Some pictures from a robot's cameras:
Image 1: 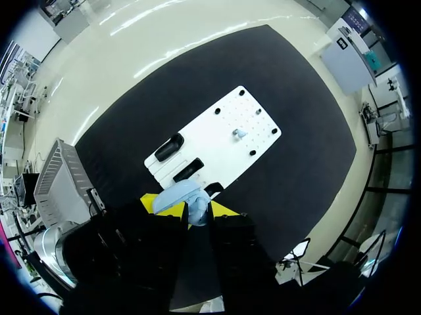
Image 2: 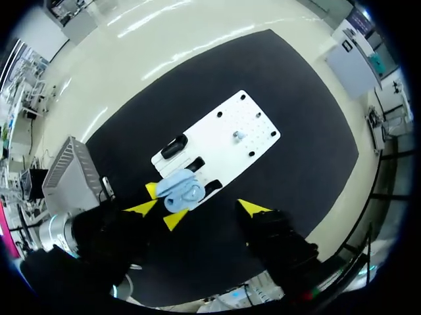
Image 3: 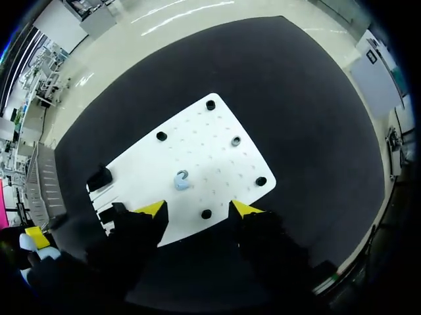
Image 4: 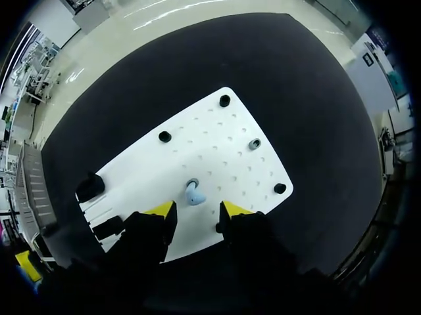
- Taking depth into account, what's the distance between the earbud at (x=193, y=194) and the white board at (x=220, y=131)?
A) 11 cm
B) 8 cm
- B)
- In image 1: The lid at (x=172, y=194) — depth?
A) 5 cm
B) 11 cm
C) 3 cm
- B)
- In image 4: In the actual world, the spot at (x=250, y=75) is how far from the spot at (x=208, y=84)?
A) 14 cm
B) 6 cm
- B)
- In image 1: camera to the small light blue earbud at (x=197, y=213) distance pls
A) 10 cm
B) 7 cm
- A)
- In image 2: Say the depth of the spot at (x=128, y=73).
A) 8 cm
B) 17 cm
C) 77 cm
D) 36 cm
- D)
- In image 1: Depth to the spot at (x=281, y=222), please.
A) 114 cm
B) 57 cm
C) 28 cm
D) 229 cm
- C)
